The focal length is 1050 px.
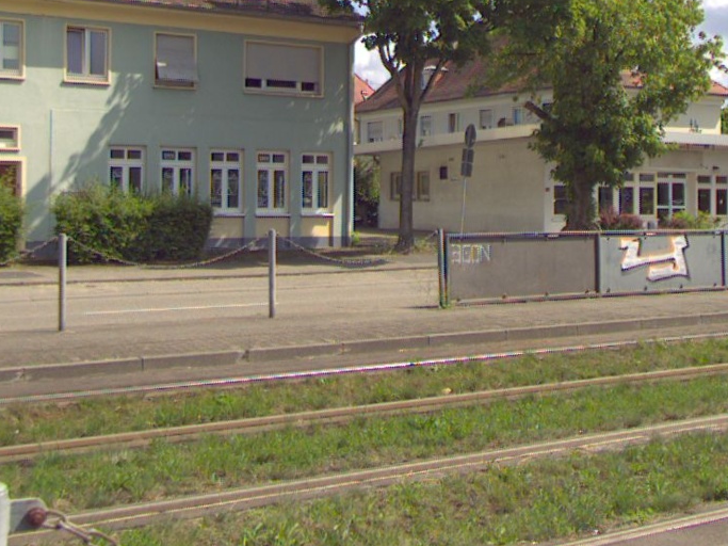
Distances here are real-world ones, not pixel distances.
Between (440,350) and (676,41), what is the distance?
1050 inches

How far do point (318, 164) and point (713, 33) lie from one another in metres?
12.7

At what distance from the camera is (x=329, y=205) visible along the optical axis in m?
30.2

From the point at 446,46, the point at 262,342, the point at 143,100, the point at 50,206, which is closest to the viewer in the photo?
the point at 262,342

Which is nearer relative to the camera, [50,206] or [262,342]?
[262,342]

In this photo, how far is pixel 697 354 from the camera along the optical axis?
33.4 ft

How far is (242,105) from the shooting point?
93.5ft

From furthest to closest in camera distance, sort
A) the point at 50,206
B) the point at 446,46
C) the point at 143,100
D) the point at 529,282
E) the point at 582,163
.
the point at 582,163
the point at 143,100
the point at 446,46
the point at 50,206
the point at 529,282

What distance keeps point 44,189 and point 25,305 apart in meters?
11.6

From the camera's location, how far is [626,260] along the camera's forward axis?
14873 mm

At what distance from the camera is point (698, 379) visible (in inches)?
345

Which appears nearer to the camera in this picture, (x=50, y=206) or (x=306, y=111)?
(x=50, y=206)

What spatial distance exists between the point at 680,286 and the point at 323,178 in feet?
52.7

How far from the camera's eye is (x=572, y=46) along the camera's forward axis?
3045 centimetres

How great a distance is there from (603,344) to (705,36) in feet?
77.2

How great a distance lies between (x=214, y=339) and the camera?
985 cm

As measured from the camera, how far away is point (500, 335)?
11250mm

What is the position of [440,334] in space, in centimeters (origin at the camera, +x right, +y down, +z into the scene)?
(77, 59, 1081)

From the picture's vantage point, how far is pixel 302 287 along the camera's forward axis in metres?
18.2

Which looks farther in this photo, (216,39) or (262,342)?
(216,39)

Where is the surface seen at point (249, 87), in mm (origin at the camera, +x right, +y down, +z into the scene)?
(-3168, -4885, 28532)

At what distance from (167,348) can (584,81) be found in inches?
928

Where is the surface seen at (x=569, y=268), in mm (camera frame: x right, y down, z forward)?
(2749, -79, 14220)
